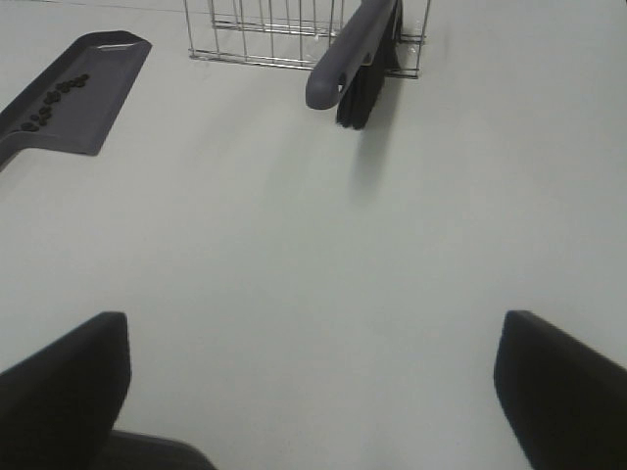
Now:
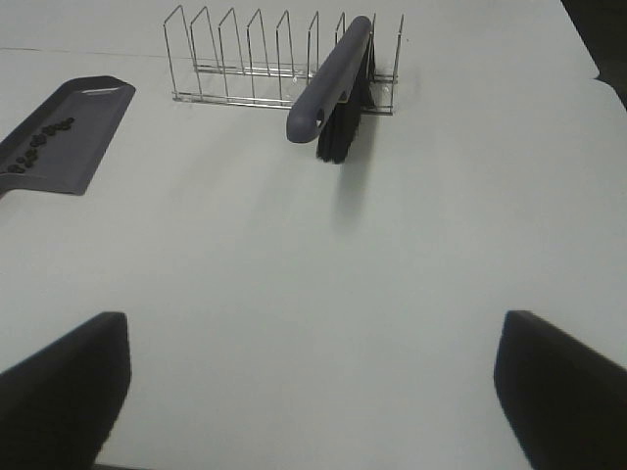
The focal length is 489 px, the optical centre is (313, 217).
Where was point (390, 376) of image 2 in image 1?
[402, 354]
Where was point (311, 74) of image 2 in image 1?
[333, 33]
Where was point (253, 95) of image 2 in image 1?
[272, 54]
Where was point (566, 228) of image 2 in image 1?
[597, 206]
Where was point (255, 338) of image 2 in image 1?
[266, 309]
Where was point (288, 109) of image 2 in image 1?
[309, 70]
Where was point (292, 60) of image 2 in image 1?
[314, 17]
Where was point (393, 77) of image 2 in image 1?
[421, 38]
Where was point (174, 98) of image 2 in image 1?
[191, 55]
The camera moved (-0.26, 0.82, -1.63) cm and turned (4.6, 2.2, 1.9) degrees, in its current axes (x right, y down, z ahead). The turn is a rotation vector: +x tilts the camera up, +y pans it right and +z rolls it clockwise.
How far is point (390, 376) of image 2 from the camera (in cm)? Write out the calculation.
Match in image 1: (402, 354)
Lens distortion: small
Corrected for the turn = (402, 354) rotated by (-4.6, -2.2, -1.9) degrees = (390, 394)
Parallax in y = 394 - 376 = 18 px
Pixels from centre = 394 - 217 = 177 px
Depth = (focal length * move down - pixels from centre * move ahead) / parallax = (489 * 0.82 - 177 * (-1.63)) / 18 = (400.98 - (-288.51)) / 18 = 689.49 / 18 = 38.3 cm
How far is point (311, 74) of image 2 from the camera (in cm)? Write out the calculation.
Match in image 1: (333, 33)
Lens distortion: small
Corrected for the turn = (333, 33) rotated by (-4.6, -2.2, -1.9) degrees = (309, 76)
Parallax in x = 309 - 311 = -2 px, too small to triangulate
Estimated depth ~ 70.8 cm
